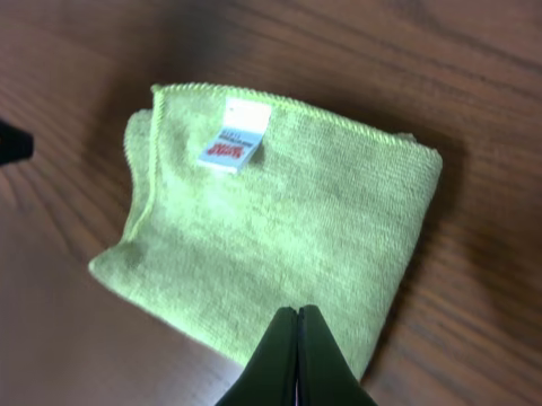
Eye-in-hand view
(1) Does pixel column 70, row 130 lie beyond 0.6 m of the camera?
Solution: Nope.
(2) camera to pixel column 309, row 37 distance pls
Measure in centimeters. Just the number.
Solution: 22.8
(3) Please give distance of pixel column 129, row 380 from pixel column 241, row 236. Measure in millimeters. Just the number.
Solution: 120
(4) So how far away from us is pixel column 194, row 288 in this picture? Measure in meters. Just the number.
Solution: 0.185
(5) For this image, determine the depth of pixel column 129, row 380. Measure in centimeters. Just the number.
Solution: 22.2
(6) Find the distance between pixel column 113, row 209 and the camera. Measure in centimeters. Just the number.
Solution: 26.1
